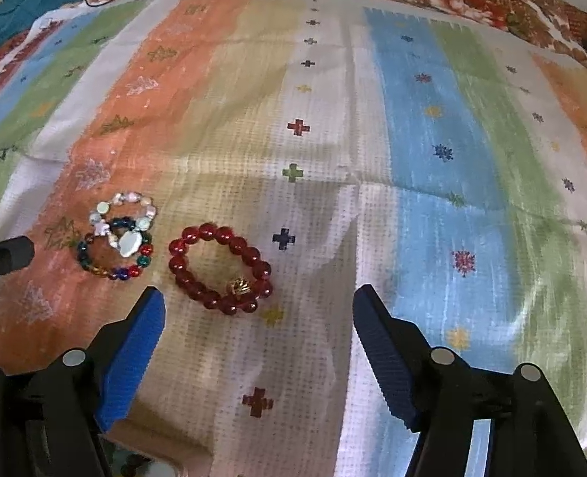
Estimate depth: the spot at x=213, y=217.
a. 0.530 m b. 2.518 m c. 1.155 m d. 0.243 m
d.

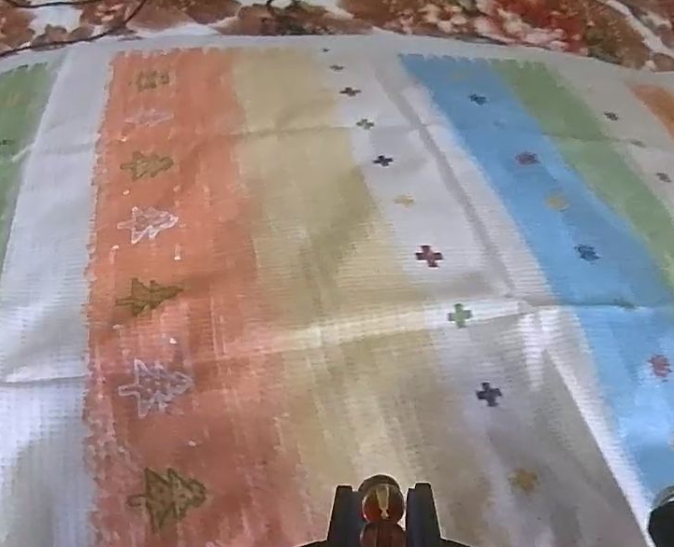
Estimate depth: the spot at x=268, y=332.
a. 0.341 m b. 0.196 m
a.

